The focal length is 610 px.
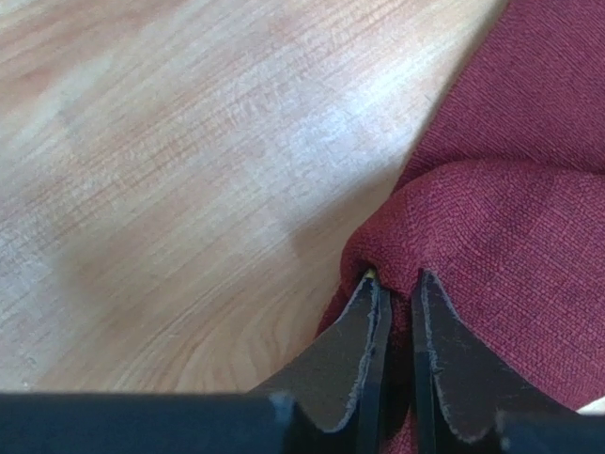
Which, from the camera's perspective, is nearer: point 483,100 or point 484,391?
point 484,391

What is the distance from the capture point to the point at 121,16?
142 mm

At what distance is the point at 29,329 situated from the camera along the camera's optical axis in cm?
14.4

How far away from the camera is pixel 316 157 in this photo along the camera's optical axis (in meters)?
0.16

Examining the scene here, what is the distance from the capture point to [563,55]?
0.17 meters

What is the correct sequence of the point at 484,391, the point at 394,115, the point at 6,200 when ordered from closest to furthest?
the point at 484,391, the point at 6,200, the point at 394,115

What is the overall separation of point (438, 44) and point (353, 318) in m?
0.09

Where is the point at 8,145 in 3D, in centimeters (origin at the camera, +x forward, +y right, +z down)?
(13.9, -6.1, -1.7)

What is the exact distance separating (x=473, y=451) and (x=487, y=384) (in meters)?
0.04

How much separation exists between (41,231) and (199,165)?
0.04 m

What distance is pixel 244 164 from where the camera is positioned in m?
0.15

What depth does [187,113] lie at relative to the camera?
0.15m

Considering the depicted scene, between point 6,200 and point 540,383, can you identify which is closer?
point 6,200

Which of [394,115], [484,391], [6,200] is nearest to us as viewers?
[484,391]

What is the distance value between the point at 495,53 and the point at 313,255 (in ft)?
0.25

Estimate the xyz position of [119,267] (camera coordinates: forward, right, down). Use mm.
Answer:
(147, -41, 9)

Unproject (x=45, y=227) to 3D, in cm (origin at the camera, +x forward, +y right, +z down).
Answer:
(14.3, -5.5, 0.0)

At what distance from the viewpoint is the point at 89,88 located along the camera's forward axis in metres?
0.14

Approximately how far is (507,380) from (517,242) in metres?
0.08

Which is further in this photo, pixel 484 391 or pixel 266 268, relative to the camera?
pixel 266 268

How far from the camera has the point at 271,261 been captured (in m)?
0.16

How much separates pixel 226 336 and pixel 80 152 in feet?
0.18

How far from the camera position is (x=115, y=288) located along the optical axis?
0.15 metres
